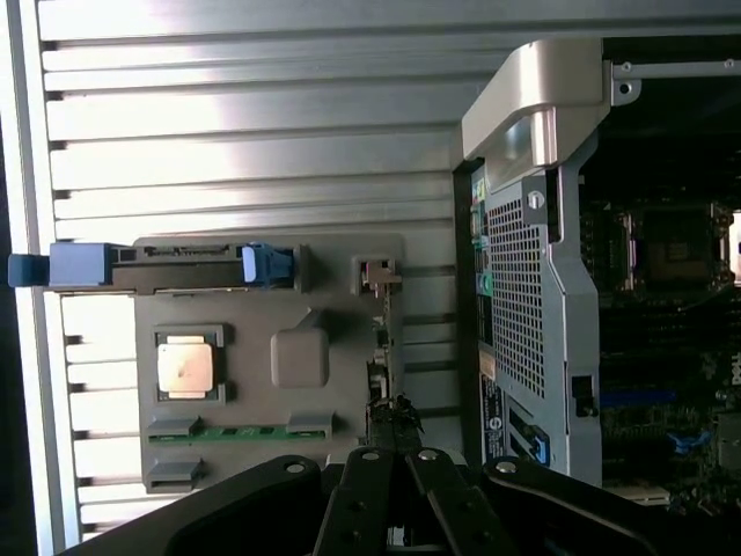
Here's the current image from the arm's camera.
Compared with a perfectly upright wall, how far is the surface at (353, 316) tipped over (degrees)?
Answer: 89
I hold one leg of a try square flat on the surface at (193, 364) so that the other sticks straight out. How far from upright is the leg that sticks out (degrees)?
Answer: 2
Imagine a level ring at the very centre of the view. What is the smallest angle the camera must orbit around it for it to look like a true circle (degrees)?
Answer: 2
